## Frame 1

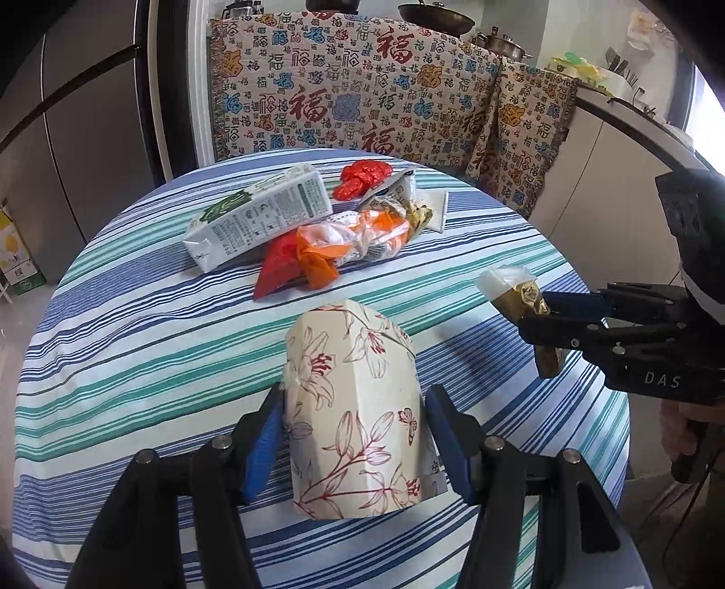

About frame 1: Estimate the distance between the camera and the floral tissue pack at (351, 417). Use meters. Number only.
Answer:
0.084
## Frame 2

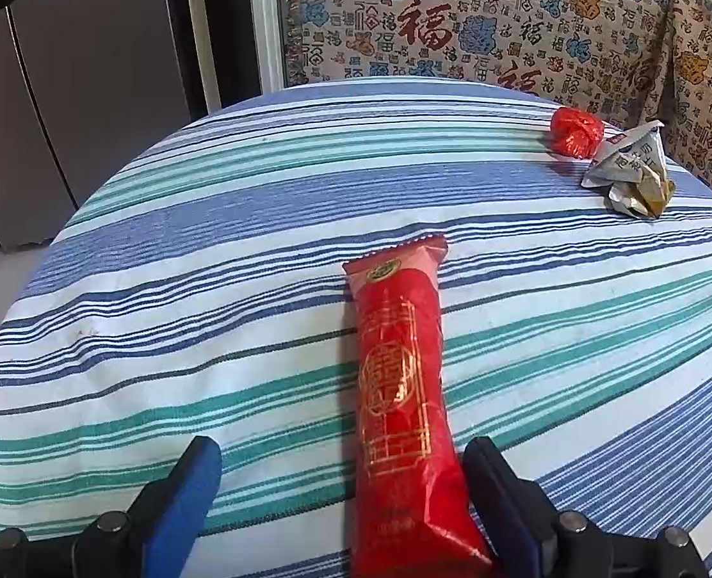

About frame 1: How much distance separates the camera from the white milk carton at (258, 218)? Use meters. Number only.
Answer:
0.192
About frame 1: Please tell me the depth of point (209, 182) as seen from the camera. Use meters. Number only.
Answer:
0.324
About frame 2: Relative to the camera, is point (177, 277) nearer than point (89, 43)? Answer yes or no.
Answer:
Yes.
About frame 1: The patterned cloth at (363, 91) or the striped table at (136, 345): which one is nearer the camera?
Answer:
striped table
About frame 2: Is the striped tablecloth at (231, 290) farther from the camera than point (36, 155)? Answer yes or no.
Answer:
No.
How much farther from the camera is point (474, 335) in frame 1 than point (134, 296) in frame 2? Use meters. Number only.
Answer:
0.045
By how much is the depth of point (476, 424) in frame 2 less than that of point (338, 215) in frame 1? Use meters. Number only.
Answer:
0.089
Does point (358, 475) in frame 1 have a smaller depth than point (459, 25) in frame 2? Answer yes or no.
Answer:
Yes.
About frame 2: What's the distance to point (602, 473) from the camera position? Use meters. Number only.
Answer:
0.111
